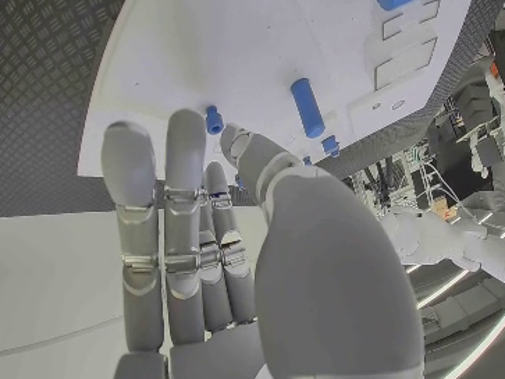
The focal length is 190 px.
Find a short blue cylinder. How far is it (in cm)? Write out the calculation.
Pixel: (313, 124)
Edge pixels: (298, 79), (317, 137)
Span in the image = sqrt((317 - 298)**2 + (137 - 79)**2) = 61 px
Real span ~ 4.3 cm
Distance = focal length * real span / span in the image = 190 * 4.3 / 61 = 13.4 cm
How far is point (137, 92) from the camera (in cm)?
9.7
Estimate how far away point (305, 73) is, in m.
0.140
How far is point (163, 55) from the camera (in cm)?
8.4
